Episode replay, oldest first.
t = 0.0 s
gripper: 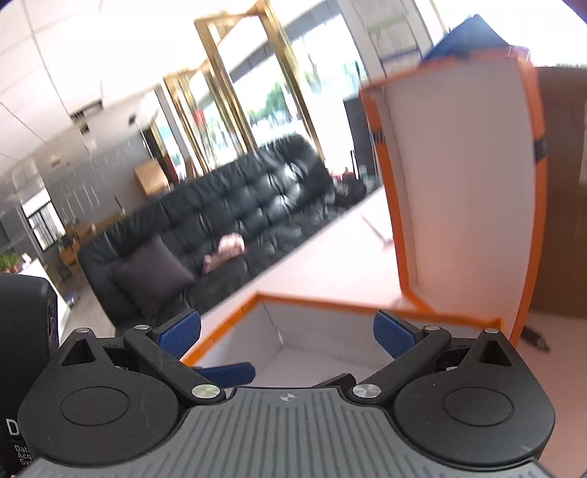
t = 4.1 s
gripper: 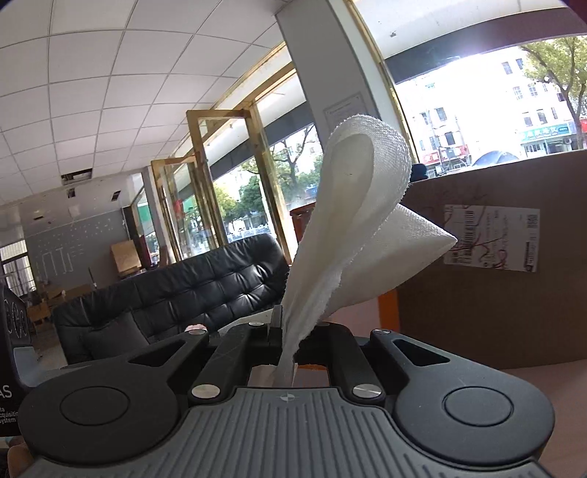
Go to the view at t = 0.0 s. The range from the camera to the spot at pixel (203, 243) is 170 centimeters.
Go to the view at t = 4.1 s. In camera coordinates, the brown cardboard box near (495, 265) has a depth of 26 centimeters.
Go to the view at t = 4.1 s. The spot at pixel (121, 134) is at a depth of 301 centimeters.
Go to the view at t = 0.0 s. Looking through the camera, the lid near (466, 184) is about 21 centimeters away.
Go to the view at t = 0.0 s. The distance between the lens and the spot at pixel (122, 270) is 135 centimeters.
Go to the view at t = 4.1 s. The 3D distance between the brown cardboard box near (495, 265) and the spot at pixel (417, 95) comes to 372 centimeters.
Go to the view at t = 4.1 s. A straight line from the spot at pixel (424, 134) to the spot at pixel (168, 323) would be 366 centimeters long.
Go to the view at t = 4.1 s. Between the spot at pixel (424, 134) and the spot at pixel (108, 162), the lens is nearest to the spot at pixel (424, 134).
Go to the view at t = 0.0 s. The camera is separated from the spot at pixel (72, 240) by 427 centimeters.
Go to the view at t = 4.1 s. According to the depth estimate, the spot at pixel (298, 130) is 356 centimeters from the camera.
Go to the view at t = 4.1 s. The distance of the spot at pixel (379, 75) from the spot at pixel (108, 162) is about 421 centimeters.
